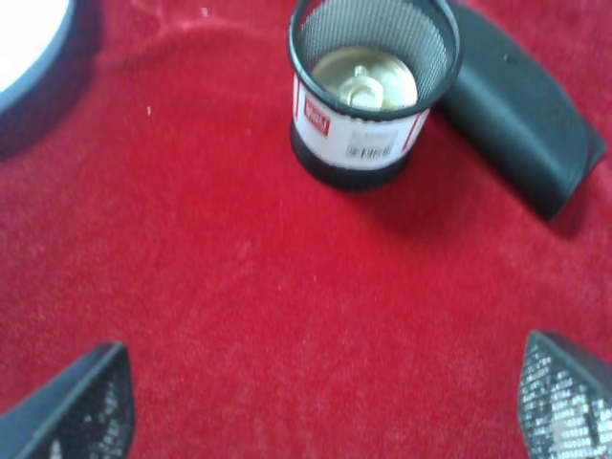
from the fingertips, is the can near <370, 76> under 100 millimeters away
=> no
